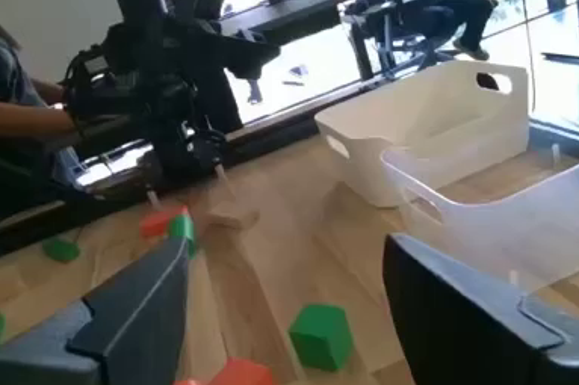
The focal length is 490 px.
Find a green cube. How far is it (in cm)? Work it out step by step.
Location: (321, 337)
Edge pixels: (320, 305), (320, 369)
Apparent size = 369 - 305 = 64 px
True size ≈ 4.1 cm
Depth = focal length × true size / apparent size = 490 × 4.1 / 64 = 31.4 cm
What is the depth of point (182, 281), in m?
0.095
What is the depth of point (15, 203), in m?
0.803
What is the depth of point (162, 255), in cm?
9.3
